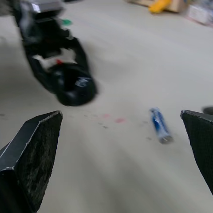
(1) Looking at the battery at pixel (159, 125), how wide is it?
Solution: roughly 1.4 cm
